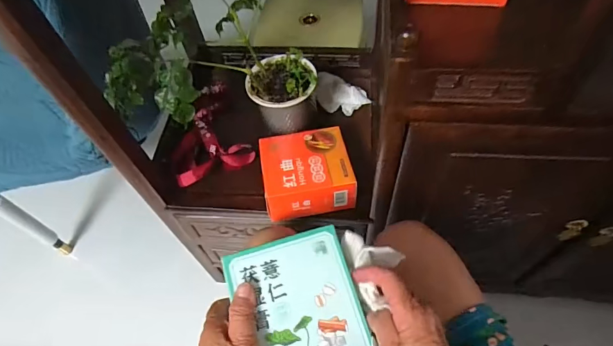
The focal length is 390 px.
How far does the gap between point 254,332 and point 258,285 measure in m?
0.04

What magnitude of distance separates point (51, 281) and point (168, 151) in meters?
1.56

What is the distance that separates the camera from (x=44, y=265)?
1.78 metres

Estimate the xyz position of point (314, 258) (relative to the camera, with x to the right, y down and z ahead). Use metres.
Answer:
(0.008, 0.084, 0.380)

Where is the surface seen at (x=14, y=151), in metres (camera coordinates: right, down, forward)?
(-0.520, -0.039, 0.695)

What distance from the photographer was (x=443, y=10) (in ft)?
1.58

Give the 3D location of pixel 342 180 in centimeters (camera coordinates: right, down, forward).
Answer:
(5.1, 1.0, 55.2)

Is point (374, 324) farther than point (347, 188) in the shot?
No

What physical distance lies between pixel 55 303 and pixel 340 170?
1.78m

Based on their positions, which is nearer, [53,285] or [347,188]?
[347,188]

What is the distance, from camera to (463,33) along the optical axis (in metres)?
0.49

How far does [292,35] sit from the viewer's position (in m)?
0.83

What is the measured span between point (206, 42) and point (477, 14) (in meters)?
0.47

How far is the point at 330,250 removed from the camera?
1.262ft

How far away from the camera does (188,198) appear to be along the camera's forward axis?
628 mm

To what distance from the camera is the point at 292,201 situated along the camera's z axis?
21.99 inches

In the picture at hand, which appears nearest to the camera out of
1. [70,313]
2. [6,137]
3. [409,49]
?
[409,49]

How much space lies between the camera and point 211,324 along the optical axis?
14.22 inches

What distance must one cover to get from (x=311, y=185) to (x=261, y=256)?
0.622 ft

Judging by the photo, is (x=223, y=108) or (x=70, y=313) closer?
(x=223, y=108)

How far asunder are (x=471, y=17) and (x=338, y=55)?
30.6 cm

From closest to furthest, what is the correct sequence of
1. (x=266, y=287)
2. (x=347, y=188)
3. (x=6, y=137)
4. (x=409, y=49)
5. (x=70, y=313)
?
1. (x=409, y=49)
2. (x=266, y=287)
3. (x=347, y=188)
4. (x=6, y=137)
5. (x=70, y=313)

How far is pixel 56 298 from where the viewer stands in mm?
1767
